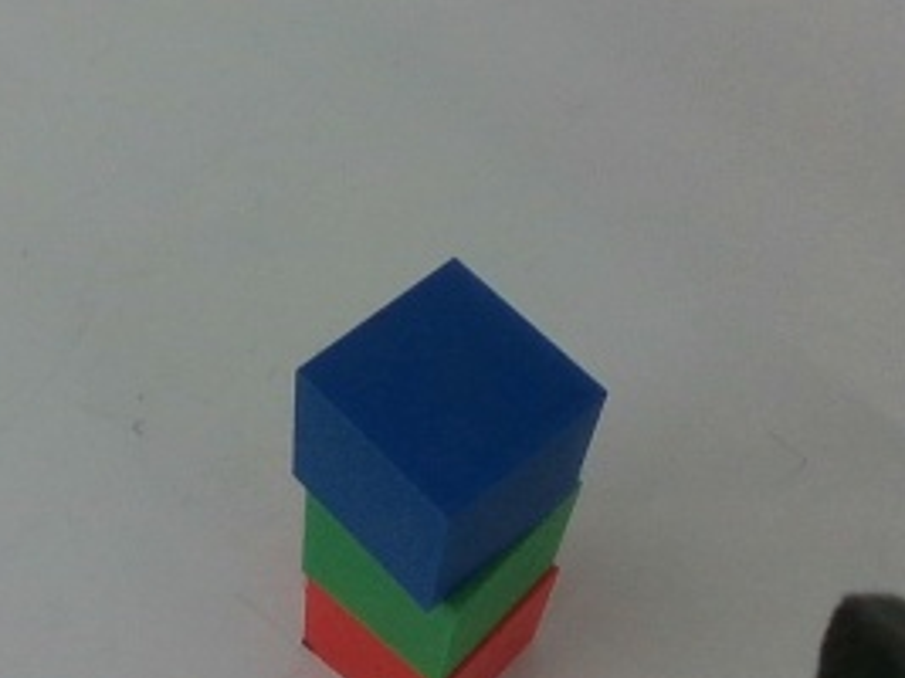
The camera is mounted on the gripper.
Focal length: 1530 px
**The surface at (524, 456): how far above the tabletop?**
roughly 150mm

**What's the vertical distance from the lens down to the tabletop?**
roughly 448mm

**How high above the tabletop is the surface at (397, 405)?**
roughly 152mm

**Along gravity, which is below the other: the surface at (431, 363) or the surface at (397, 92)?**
the surface at (397, 92)

